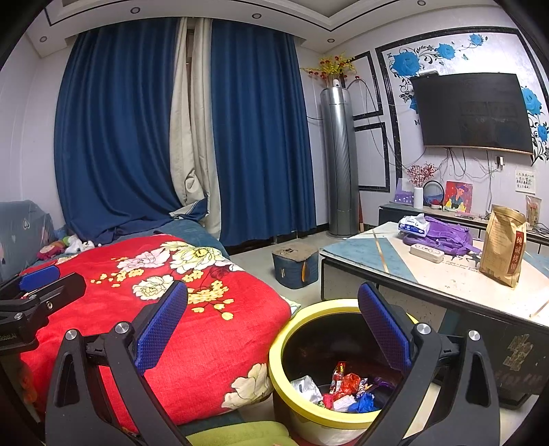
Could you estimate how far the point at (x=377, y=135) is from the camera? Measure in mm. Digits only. 2054
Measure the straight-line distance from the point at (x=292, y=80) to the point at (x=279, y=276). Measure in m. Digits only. 2.098
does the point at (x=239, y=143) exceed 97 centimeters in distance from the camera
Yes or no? Yes.
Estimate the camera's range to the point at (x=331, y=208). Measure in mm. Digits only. 2443
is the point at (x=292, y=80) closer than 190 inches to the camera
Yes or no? Yes.
